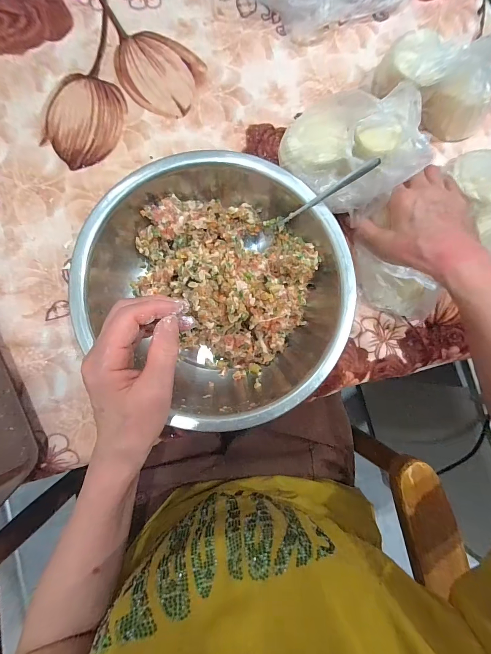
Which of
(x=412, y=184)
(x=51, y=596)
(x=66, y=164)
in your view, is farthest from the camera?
(x=66, y=164)

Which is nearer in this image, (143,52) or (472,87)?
(472,87)

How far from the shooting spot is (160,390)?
0.22 metres

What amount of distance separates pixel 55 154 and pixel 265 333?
1.158 feet

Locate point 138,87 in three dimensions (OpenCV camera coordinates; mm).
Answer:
(-141, -317, 396)

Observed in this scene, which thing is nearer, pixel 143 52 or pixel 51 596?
pixel 51 596

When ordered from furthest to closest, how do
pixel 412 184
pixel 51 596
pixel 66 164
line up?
pixel 66 164 > pixel 412 184 > pixel 51 596

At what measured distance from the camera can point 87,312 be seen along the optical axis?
29.8 cm

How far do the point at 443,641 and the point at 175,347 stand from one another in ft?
0.86

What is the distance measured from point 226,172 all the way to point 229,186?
0.02 m

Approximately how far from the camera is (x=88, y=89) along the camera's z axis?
0.40 m

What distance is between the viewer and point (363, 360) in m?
0.38

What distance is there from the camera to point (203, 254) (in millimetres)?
335

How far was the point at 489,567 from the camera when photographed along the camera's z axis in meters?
0.23

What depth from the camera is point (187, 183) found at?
14.17 inches

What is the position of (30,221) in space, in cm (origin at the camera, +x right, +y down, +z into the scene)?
(-26.6, -13.1, 37.0)

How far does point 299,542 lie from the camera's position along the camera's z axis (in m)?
0.23

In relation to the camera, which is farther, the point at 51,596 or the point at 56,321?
the point at 56,321

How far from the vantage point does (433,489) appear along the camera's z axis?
1.134 feet

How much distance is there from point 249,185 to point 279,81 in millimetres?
177

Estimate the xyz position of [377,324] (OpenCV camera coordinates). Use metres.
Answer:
(0.170, -0.004, 0.384)

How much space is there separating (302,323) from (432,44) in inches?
14.03

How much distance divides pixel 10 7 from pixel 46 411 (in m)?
0.53
